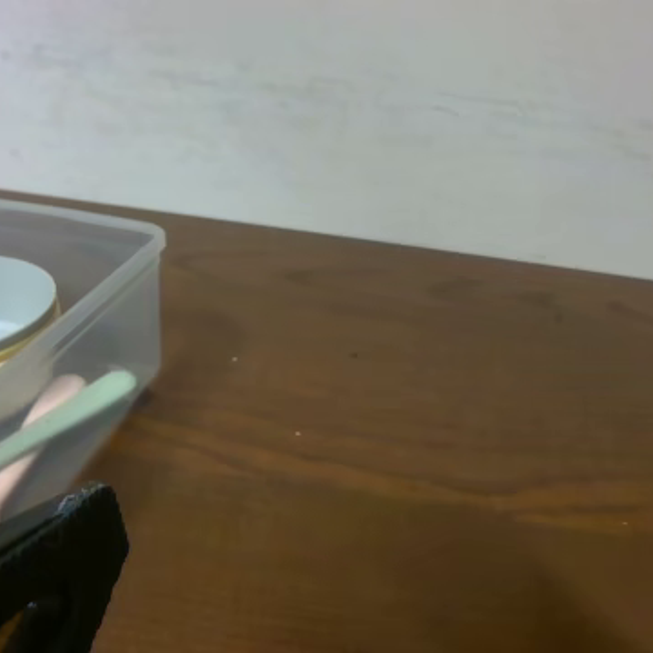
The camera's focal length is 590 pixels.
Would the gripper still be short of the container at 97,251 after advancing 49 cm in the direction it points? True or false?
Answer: false
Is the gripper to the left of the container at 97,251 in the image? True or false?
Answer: false
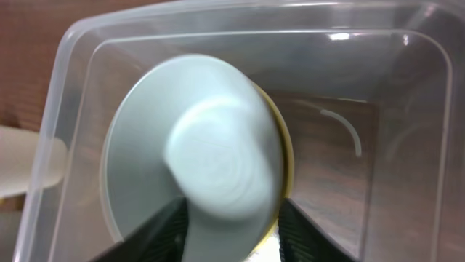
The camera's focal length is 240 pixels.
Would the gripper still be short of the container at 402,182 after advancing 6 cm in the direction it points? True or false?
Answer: false
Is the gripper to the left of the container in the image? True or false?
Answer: true
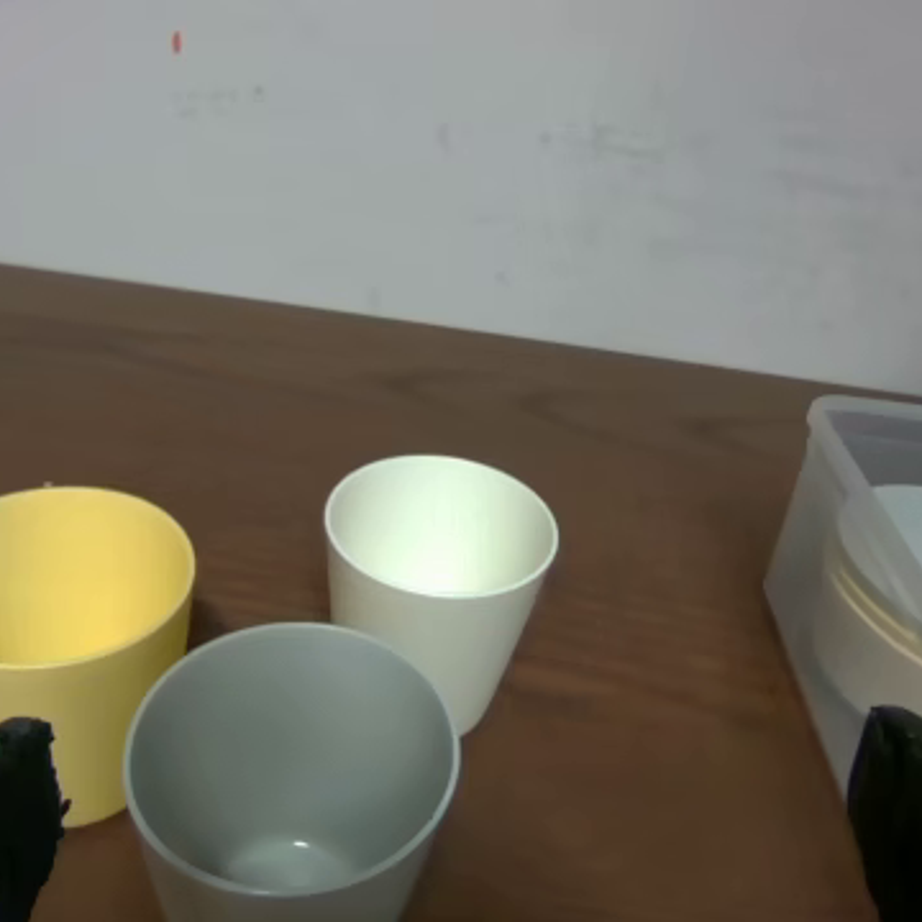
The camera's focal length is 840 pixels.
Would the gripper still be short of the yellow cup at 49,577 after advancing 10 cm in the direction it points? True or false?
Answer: true
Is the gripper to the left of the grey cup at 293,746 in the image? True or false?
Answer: false
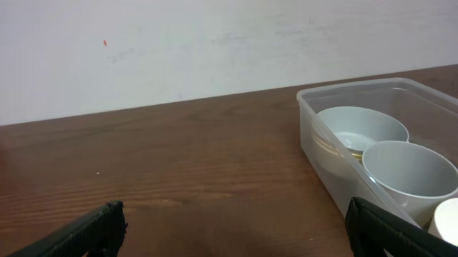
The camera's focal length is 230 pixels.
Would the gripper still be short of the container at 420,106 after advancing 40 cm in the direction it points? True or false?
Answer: false
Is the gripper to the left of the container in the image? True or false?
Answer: true
